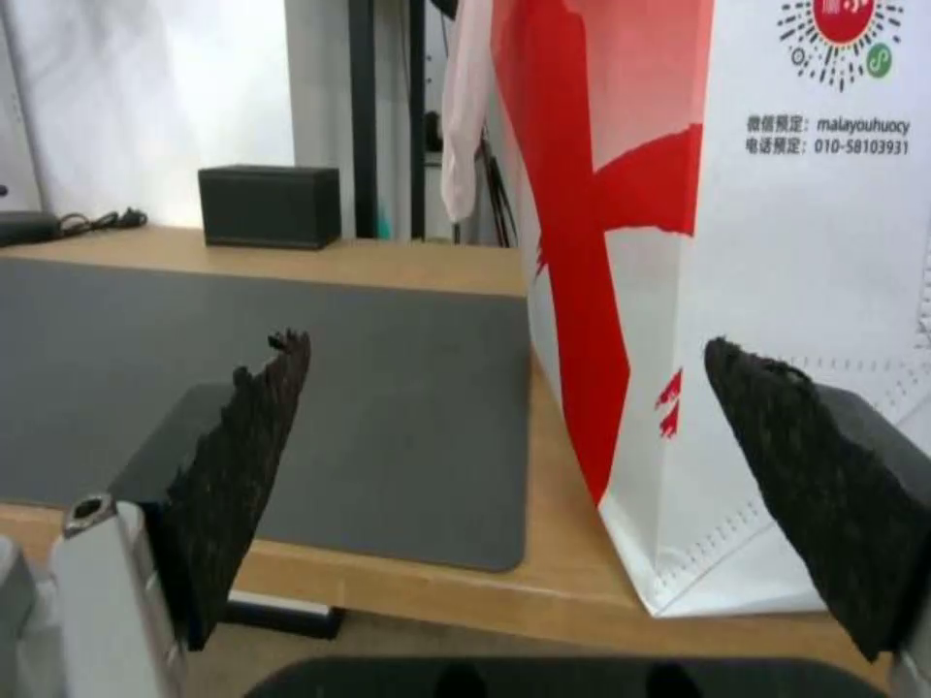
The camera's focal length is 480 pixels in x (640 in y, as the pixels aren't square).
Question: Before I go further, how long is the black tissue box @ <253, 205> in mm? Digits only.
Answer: 228

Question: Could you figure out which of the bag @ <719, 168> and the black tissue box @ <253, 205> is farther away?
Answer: black tissue box

